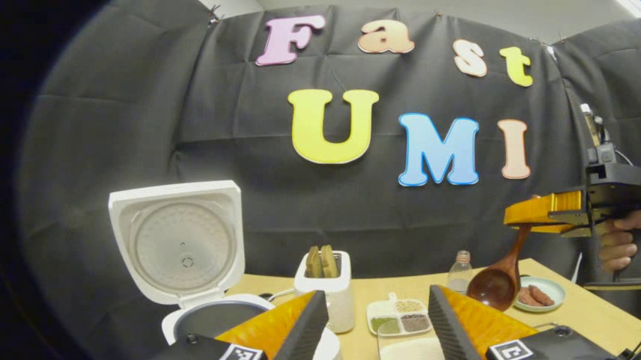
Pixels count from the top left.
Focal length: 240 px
Input: Estimate the distance that separates pixel (403,267) and pixel (281,271).
(a) 295 mm
(b) 945 mm
(c) 528 mm
Output: (c)
Input: At what distance from the camera does pixel (478,233) appear?
(a) 207 mm
(b) 1720 mm
(c) 849 mm
(d) 420 mm
Output: (c)
Input: Range to pixel (433,177)?
(a) 2765 mm
(b) 502 mm
(c) 886 mm
(d) 1566 mm
Output: (c)
Input: Find the distance between pixel (281,271) and the camera.
(a) 586 mm
(b) 953 mm
Output: (b)
